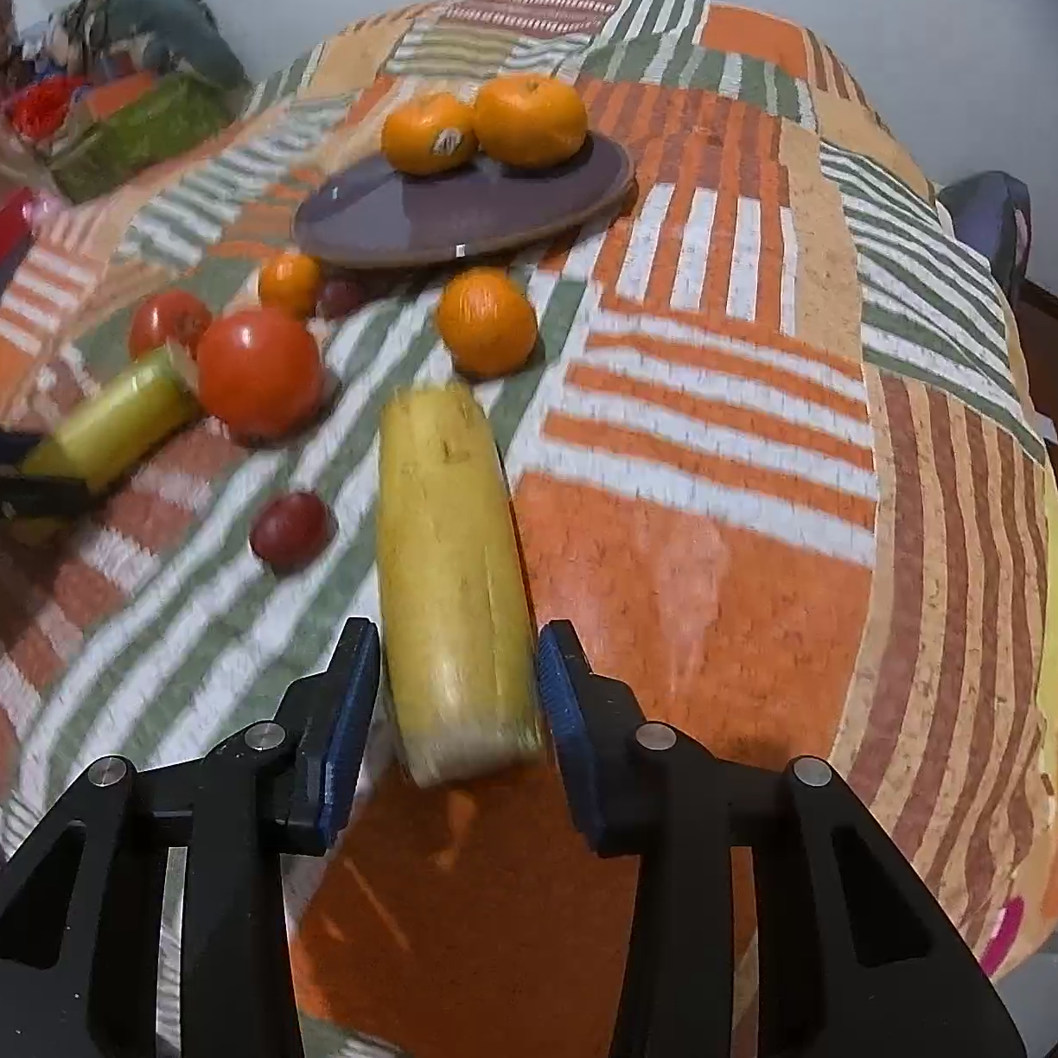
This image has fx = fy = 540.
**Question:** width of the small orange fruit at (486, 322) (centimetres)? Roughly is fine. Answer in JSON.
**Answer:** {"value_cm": 3}

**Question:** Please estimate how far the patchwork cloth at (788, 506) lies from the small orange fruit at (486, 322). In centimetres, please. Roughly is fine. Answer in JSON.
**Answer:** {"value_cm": 11}

